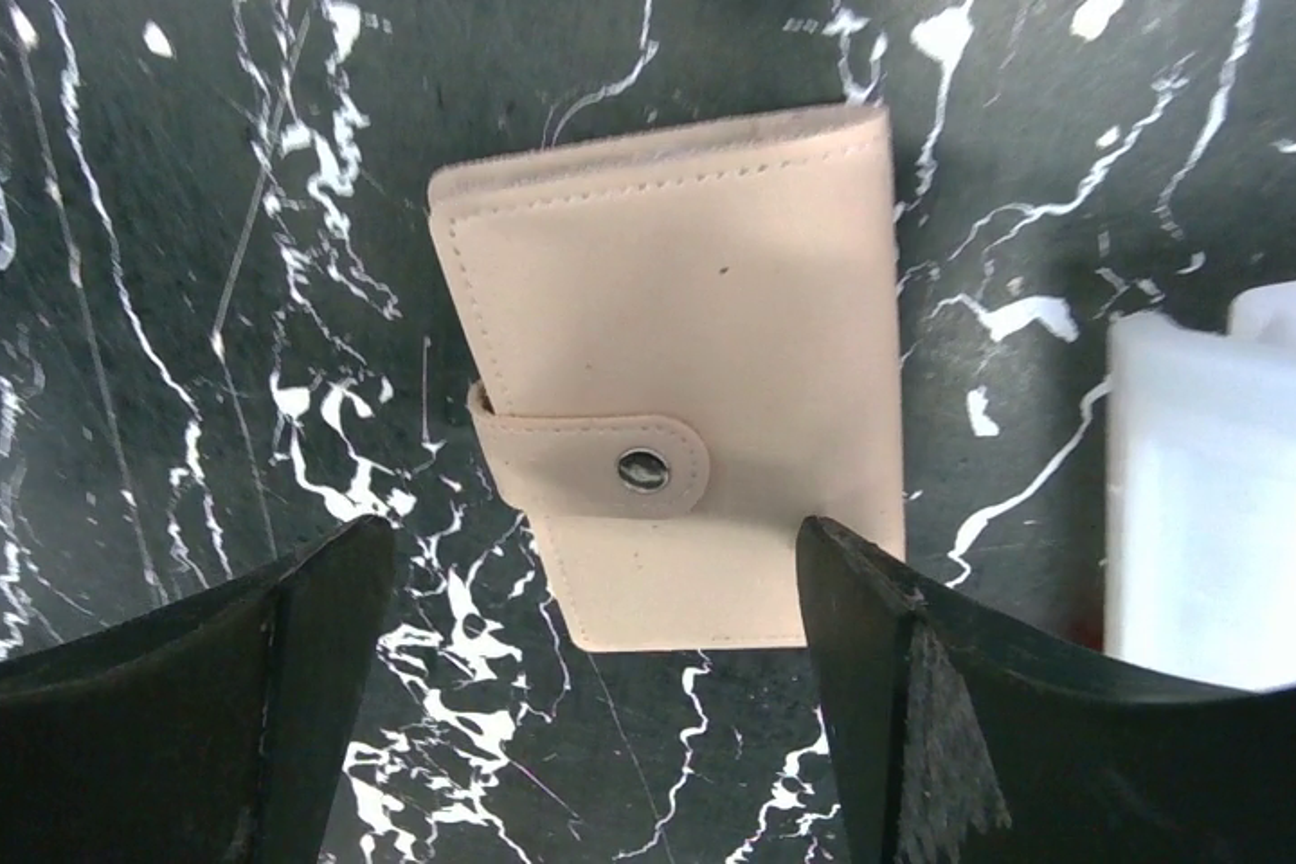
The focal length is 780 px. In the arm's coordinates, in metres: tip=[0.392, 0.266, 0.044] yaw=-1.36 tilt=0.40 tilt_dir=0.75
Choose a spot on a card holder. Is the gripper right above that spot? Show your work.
Card holder: pixel (668, 260)
Going straight down, the gripper lands at: (591, 524)
Error right in the image: about 0.014 m
Error up in the image: about 0.053 m
Image right, in the arm's axes = (cos(yaw), sin(yaw)) = (cos(-1.36), sin(-1.36)) = (0.209, -0.978)
Image up, in the arm's axes = (-sin(yaw), cos(yaw)) = (0.978, 0.209)
Move = error right * image right + error up * image up = 0.014 * (0.209, -0.978) + 0.053 * (0.978, 0.209) = (0.055, -0.003) m
Target = tip + move = (0.392, 0.266) + (0.055, -0.003) = (0.447, 0.263) m
Distance to move = sqrt(0.055^2 + (-0.003)^2) = 0.055 m
Lined up (within 0.02 m)? 0.055 >= 0.02, so no
